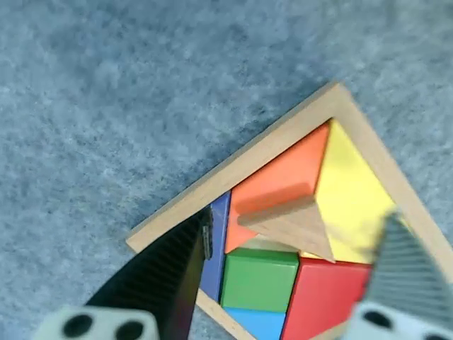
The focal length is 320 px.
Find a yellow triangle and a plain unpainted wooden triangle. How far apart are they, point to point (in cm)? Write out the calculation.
Yellow triangle: pixel (352, 200), depth: about 14.2 cm
Plain unpainted wooden triangle: pixel (293, 223), depth: about 14.1 cm
Offset across the image: about 2.8 cm
Depth offset = 14.2 - 14.1 = 0.1 cm
Total distance = sqrt(offset across the image^2 + depth offset^2) = sqrt(2.8^2 + 0.1^2) = 2.8 cm
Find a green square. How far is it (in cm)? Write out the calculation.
Position in the image: (258, 276)
Opposite edges: (224, 276), (293, 283)
Apparent size = sqrt((293 - 224)^2 + (283 - 276)^2) = 69 px
True size: about 3.5 cm
Depth = focal length * true size / apparent size = 320 * 3.5 / 69 = 16.2 cm
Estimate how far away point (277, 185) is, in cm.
14.2
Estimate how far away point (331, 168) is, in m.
0.136
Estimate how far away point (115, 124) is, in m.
0.138
